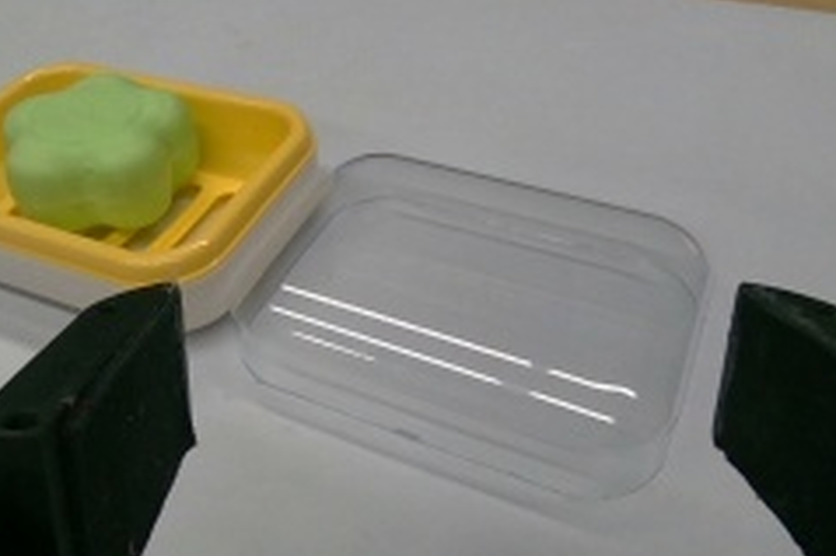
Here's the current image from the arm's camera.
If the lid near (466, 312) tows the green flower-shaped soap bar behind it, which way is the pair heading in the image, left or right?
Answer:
right
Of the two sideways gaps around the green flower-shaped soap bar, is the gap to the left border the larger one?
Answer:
no
